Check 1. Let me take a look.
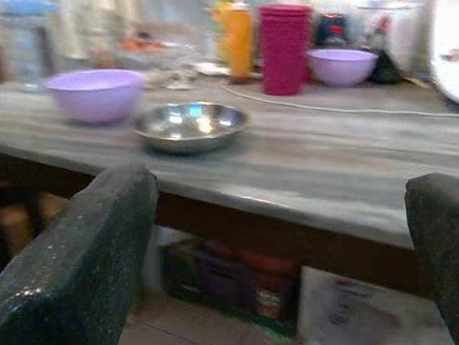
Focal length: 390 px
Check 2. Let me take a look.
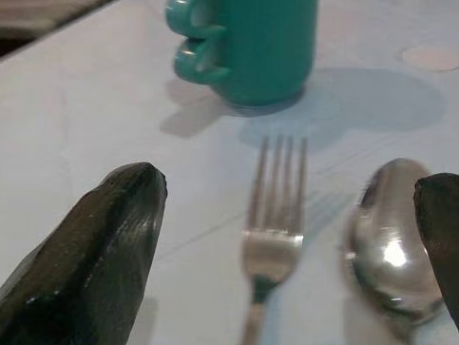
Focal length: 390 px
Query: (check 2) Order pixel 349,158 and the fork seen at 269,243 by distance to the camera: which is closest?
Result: the fork seen at 269,243
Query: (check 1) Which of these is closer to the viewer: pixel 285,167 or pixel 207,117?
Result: pixel 285,167
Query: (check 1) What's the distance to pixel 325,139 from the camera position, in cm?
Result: 45.4 centimetres
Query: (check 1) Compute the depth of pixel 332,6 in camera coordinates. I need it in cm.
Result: 81.1 centimetres
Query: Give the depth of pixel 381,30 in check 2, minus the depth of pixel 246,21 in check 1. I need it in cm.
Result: -37.8 centimetres
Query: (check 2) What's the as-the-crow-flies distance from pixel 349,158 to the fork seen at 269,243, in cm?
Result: 6.8 centimetres
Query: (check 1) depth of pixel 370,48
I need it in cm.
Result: 74.2 centimetres
